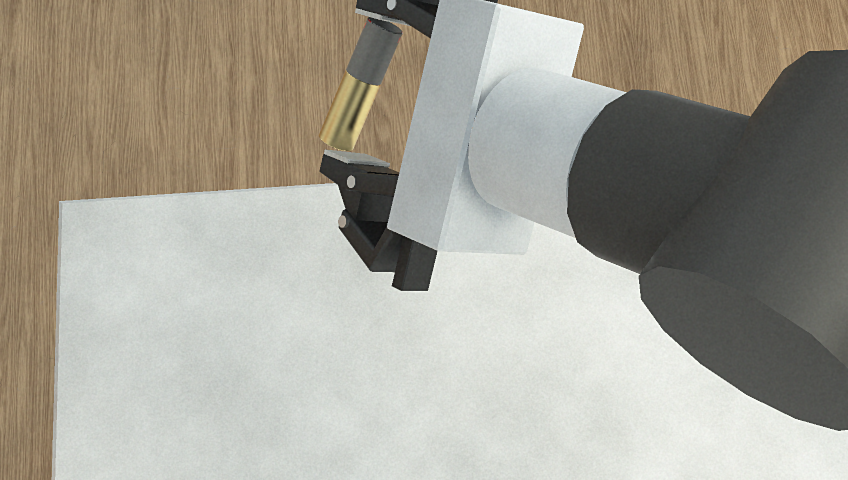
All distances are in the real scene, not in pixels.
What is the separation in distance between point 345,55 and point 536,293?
0.987 metres

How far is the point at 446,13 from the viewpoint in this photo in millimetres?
439

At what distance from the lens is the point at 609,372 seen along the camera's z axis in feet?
1.797

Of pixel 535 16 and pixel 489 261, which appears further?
pixel 489 261

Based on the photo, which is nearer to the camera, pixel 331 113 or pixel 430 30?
pixel 430 30

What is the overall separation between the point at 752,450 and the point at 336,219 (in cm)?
19.7

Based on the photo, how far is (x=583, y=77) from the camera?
1.496 meters

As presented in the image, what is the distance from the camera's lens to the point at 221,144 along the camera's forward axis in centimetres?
147.6

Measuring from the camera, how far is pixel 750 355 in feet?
1.171

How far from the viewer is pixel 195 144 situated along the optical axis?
1.476m

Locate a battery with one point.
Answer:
(360,84)

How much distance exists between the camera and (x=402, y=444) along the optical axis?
21.23 inches

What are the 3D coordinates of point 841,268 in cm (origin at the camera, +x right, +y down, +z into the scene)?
(10.2, 0.7, 32.5)

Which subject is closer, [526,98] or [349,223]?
[526,98]

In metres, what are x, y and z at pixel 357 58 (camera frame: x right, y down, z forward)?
(-0.025, -0.067, 0.493)

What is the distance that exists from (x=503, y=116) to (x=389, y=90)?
3.561ft

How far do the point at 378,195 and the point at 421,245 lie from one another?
30 millimetres

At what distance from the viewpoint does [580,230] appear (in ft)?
1.310
